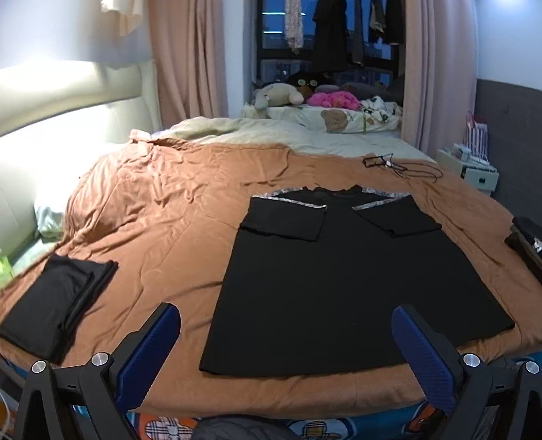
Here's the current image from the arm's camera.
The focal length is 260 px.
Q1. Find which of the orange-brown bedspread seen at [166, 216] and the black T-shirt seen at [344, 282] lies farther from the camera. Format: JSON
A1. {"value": "orange-brown bedspread"}

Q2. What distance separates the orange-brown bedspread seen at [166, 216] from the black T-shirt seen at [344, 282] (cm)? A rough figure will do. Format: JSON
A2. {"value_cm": 54}

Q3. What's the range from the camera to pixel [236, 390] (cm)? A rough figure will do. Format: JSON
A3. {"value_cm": 28}

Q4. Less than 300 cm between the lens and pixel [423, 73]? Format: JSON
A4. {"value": true}

